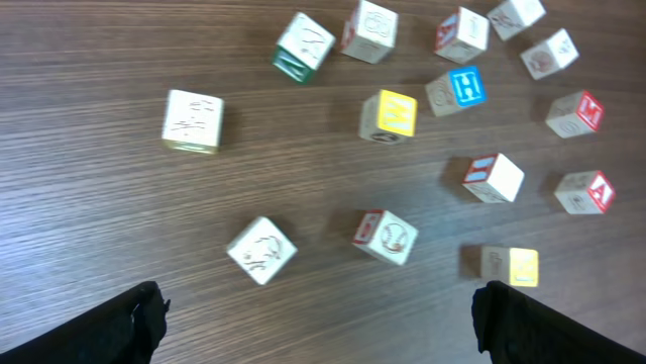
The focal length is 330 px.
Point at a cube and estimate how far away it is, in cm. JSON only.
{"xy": [584, 192], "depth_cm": 29.7}
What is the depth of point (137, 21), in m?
0.217
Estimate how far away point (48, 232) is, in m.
0.190
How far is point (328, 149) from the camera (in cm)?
25.2
